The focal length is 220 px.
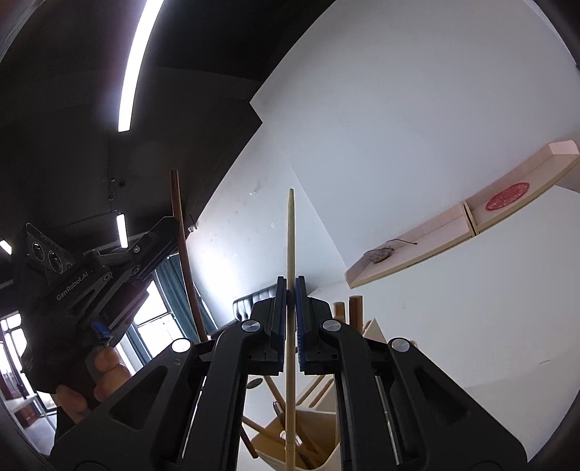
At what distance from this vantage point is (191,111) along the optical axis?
2047 millimetres

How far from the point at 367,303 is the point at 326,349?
75.6cm

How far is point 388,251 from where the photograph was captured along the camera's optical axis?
1.319 meters

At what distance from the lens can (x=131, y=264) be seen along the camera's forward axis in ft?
0.419

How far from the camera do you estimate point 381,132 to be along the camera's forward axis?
130.5 centimetres

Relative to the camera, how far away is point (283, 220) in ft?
8.053

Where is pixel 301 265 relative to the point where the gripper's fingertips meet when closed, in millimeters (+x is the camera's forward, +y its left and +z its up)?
(2319, -134, -368)

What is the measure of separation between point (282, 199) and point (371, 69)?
5.173 ft

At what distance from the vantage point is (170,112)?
189.7 centimetres

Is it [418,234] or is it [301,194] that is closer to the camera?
[418,234]

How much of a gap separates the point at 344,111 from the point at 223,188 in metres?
2.210

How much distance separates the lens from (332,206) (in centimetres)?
173.4

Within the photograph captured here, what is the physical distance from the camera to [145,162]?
2.449 metres

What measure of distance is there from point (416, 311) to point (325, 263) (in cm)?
173.1

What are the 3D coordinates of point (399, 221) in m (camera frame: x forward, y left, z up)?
(1.388, -0.755, 0.052)

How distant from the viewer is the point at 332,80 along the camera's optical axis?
4.575 feet

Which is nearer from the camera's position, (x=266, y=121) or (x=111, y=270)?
(x=111, y=270)

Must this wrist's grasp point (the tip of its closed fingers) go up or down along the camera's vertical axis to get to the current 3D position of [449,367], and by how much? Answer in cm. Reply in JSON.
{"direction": "down", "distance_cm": 17.9}

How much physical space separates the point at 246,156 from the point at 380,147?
5.730 feet

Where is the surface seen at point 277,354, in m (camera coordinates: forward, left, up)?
(0.073, 0.004, -0.047)

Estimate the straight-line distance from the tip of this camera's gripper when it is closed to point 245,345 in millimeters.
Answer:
59

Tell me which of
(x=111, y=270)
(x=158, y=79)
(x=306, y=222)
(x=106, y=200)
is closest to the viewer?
(x=111, y=270)

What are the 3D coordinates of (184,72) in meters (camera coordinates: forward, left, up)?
(1.414, 0.903, 1.353)

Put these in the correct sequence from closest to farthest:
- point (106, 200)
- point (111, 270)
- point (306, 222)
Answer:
point (111, 270) < point (306, 222) < point (106, 200)

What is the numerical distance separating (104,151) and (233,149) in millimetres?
1704

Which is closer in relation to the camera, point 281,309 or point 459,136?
point 281,309

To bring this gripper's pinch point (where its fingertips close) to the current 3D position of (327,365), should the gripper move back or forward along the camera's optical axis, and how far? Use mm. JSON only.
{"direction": "back", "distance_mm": 59}
